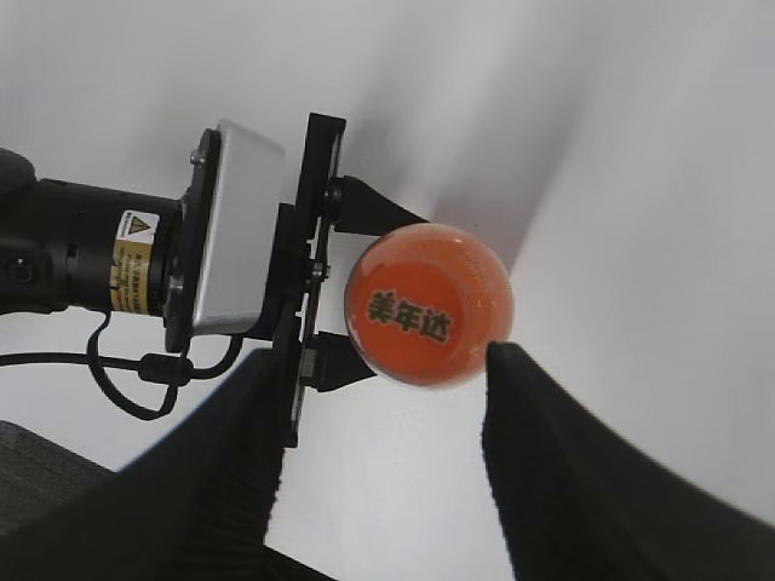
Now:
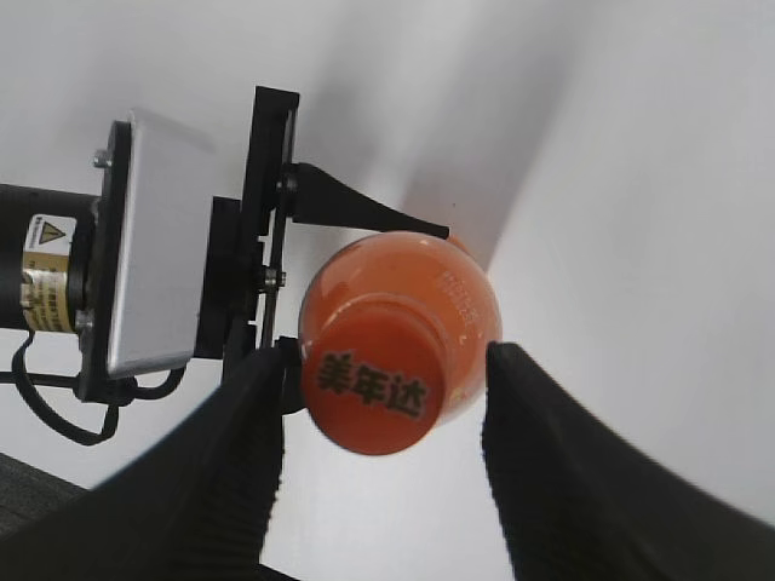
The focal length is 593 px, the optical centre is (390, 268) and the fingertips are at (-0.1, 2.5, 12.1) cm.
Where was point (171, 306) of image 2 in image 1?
[245, 275]
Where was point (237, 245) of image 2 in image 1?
[293, 240]
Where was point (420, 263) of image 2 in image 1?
[446, 244]
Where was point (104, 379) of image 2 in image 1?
[188, 333]
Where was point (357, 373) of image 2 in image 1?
[398, 307]
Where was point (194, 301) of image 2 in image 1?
[263, 272]
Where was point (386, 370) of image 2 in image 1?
[420, 305]
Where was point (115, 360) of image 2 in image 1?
[200, 315]
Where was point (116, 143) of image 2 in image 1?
[209, 145]
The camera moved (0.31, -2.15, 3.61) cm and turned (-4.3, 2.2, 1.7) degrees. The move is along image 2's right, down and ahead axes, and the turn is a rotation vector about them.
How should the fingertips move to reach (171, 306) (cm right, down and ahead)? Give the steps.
Same point in image 1: (245, 275)
Lens distortion: small
With the camera's turn undone = (245, 275) rotated by (4.3, -2.2, -1.7) degrees = (220, 235)
Shift in y = 235 − 306 = -71 px
Pixels from centre = 235 − 268 = -33 px
Depth = (focal length × move down − pixels from centre × move ahead) ÷ shift = (593 × (-2.15) − (-33) × 3.61) ÷ (-71) = (-1274.95 − (-119.13)) ÷ (-71) = -1155.82 ÷ (-71) = 16.3 cm
Right of the camera = (x − centre x) × depth ÷ focal length = (171 − 390) × 16.3 ÷ 593 = -6.0 cm
Down from the camera = (y − centre y) × depth ÷ focal length = (306 − 268) × 16.3 ÷ 593 = 1.0 cm
From the fingertips = (right, down, depth) − fingertips = (-6.0, 1.0, 16.3) − (-0.1, 2.5, 12.1) = (-5.9, -1.5, 4.2) cm
Between the fingers? no
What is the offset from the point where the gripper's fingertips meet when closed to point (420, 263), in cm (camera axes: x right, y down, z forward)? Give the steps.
Same point in image 1: (446, 244)
Lens distortion: small
With the camera's turn undone = (446, 244) rotated by (4.3, -2.2, -1.7) degrees = (422, 198)
Shift in y = 198 − 263 = -65 px
Pixels from centre = 198 − 268 = -70 px
Depth = (focal length × move down − pixels from centre × move ahead) ÷ shift = (593 × (-2.15) − (-70) × 3.61) ÷ (-65) = (-1274.95 − (-252.7)) ÷ (-65) = -1022.25 ÷ (-65) = 15.7 cm
Right of the camera = (x − centre x) × depth ÷ focal length = (420 − 390) × 15.7 ÷ 593 = 0.8 cm
Down from the camera = (y − centre y) × depth ÷ focal length = (263 − 268) × 15.7 ÷ 593 = -0.1 cm
From the fingertips = (right, down, depth) − fingertips = (0.8, -0.1, 15.7) − (-0.1, 2.5, 12.1) = (0.9, -2.6, 3.6) cm
Between the fingers? no
